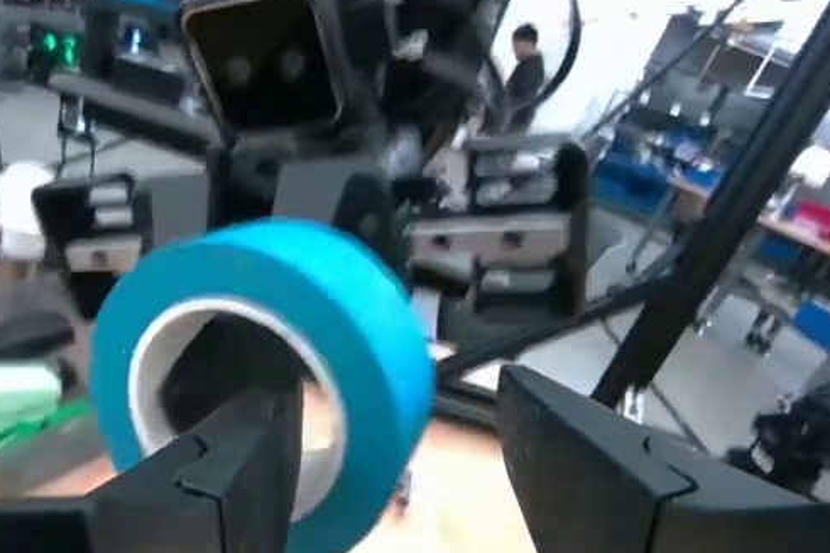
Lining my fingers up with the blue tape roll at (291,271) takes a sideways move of 18mm left.
